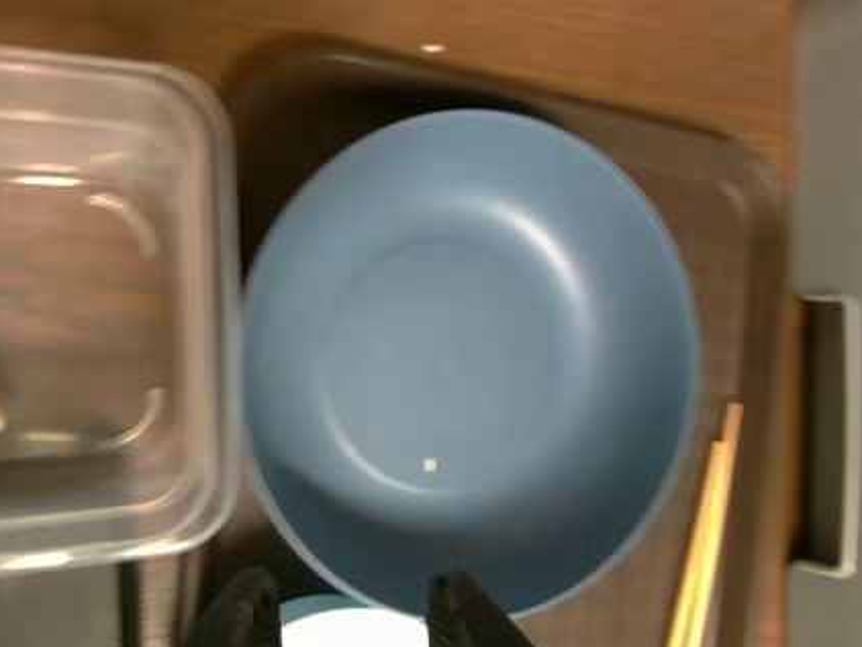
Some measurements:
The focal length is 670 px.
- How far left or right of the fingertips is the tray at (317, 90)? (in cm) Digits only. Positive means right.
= -1.6
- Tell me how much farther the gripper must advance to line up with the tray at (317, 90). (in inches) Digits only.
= 9.5
